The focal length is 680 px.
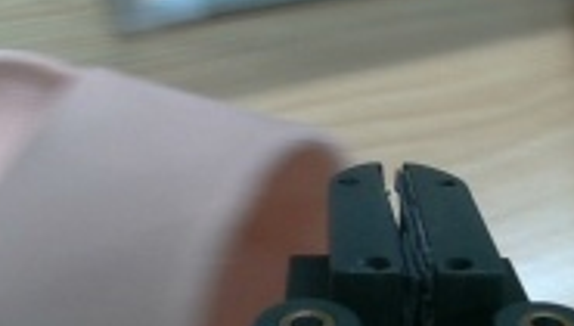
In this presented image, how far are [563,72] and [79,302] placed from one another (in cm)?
22.8

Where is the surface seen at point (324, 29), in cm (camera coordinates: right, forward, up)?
(1.6, 28.9, 5.5)

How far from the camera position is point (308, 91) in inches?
10.50

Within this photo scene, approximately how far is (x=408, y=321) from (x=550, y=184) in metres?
0.186

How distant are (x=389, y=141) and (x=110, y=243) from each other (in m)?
0.137

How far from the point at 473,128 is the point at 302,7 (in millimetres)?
90

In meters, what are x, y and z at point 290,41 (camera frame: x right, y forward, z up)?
(0.002, 0.283, 0.049)

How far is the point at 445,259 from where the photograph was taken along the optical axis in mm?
85

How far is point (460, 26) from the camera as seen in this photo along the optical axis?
299mm

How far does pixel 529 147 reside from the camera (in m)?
0.260

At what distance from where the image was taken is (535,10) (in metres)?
0.311

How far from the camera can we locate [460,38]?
0.965 feet

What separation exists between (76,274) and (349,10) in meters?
0.191

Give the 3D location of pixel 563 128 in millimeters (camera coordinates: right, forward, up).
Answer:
(112, 268, 14)

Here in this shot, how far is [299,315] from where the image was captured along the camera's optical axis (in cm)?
7.9

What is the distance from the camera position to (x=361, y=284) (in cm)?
8.3

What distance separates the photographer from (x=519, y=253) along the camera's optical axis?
229mm
